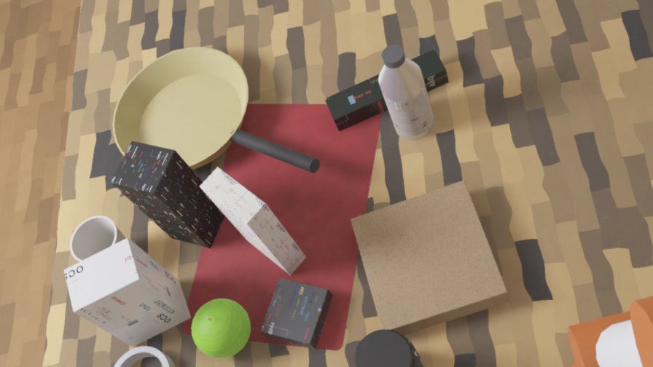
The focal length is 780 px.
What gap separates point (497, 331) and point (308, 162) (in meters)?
0.351

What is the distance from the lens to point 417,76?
1071 millimetres

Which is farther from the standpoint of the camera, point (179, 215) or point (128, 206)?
point (128, 206)

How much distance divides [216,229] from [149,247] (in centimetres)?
11.6

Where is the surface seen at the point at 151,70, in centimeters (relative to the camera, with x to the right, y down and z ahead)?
(-30.2, -19.4, 133.9)

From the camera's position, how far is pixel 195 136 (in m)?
1.288

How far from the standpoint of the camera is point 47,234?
7.234ft

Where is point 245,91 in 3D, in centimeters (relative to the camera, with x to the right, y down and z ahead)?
(-13.0, -14.9, 125.7)

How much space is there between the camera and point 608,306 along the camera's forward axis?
99.2 centimetres

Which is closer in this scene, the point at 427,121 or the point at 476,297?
the point at 476,297

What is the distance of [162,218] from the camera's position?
44.29 inches

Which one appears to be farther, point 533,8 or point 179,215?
point 533,8

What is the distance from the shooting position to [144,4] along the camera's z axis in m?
1.474

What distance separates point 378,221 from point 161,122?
17.74 inches

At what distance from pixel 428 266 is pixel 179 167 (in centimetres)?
36.4

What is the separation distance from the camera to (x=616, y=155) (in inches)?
42.64

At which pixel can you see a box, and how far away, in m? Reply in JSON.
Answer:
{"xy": [428, 260], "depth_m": 1.044}

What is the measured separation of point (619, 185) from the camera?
3.485 feet
